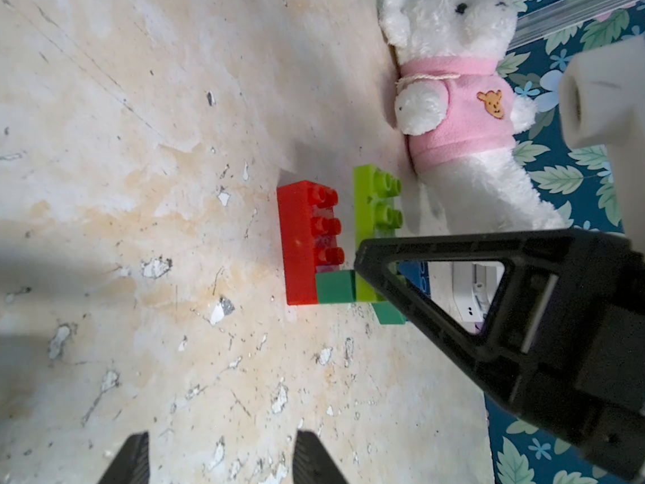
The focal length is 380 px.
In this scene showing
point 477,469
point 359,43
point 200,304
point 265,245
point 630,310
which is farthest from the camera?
point 477,469

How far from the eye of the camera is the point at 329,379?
0.809 ft

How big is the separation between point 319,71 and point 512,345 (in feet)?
0.741

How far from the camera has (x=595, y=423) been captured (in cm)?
13.3

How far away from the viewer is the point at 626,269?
14.3cm

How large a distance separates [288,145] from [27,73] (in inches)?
6.11

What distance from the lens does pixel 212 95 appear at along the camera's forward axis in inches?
7.06

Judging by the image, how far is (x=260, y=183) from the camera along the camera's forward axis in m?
0.207

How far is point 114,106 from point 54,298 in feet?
0.231

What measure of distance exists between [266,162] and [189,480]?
0.495ft

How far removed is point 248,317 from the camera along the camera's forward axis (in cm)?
18.2

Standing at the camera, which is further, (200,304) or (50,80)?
(200,304)

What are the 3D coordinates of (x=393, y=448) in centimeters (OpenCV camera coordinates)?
(5.1, 15.3, 32.5)

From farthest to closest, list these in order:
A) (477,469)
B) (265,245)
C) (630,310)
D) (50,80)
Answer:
(477,469)
(265,245)
(630,310)
(50,80)

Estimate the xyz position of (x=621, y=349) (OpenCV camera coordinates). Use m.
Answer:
(0.080, 0.028, 0.131)

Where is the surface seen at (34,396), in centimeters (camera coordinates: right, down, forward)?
(-8.2, 4.2, 9.2)

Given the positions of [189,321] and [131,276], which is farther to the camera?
[189,321]

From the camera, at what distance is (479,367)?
0.507ft

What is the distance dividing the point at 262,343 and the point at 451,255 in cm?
9.4

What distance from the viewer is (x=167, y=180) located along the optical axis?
146 mm

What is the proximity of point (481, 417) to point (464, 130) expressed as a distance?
418mm

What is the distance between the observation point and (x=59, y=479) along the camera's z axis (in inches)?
3.77

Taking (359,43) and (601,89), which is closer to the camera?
(601,89)
